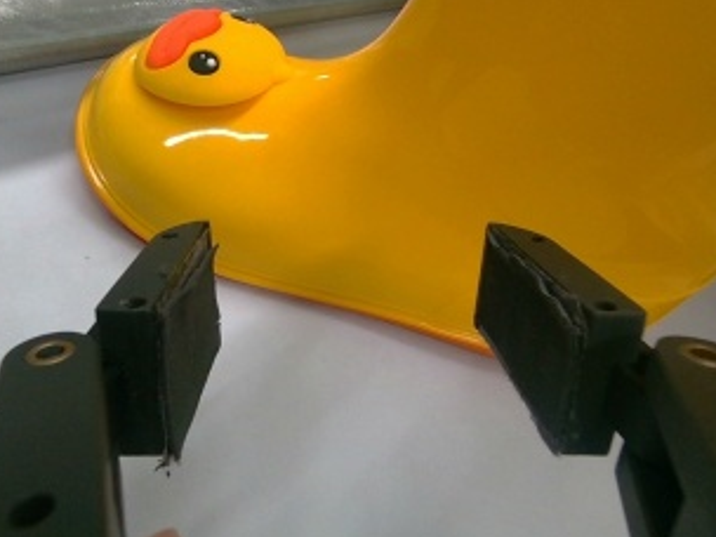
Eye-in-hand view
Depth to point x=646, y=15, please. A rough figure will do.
13 centimetres.

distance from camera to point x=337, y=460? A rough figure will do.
15 centimetres.

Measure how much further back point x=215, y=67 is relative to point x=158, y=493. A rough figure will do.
3 centimetres.

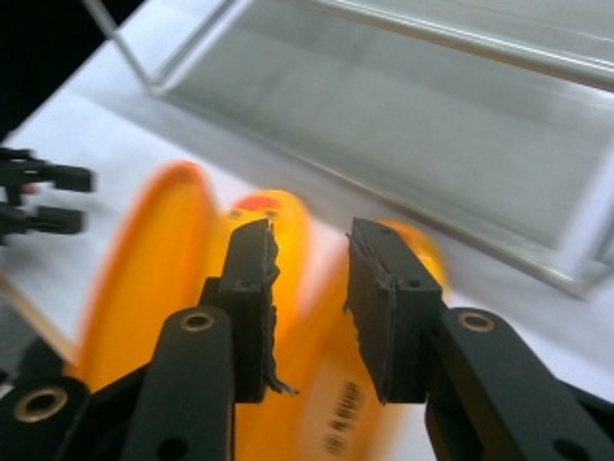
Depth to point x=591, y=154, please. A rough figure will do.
37 centimetres.

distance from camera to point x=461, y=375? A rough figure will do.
6 centimetres.

